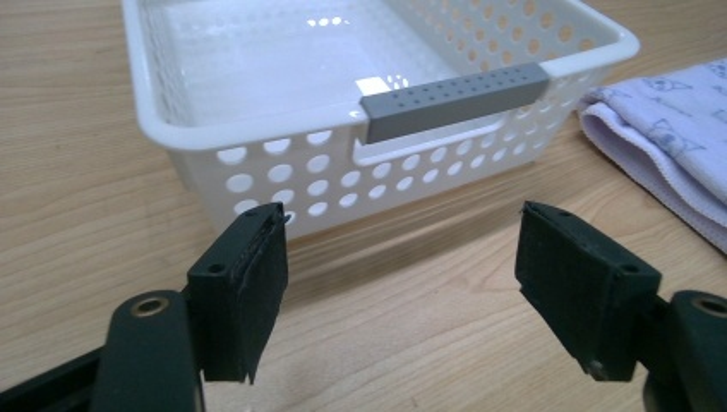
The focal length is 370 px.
How much distance separates the camera from the point at column 50, row 102?
22.9 centimeters
Out of the point at column 276, row 31 and the point at column 383, row 297, which is closer in?
the point at column 383, row 297
If you stretched a string from the point at column 276, row 31 straight to the point at column 383, row 297, how long would it be?
23.7 centimeters
Please tell me whether the point at column 23, row 86 or the point at column 311, row 282 is farther from the camera.
the point at column 23, row 86
